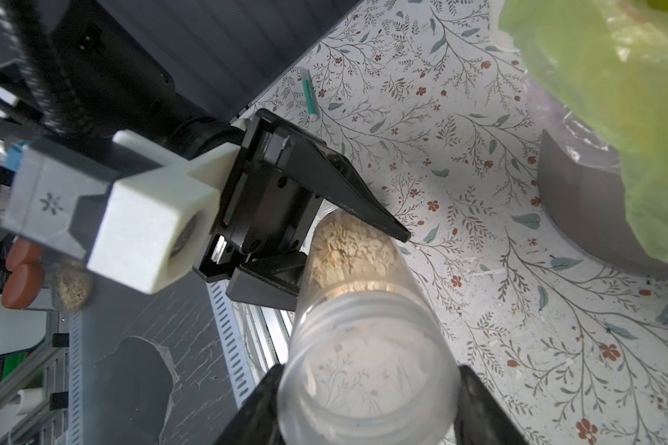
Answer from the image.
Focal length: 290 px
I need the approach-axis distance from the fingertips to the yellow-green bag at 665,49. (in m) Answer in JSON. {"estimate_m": 0.048}
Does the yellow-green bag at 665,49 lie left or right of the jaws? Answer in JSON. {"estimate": "right"}
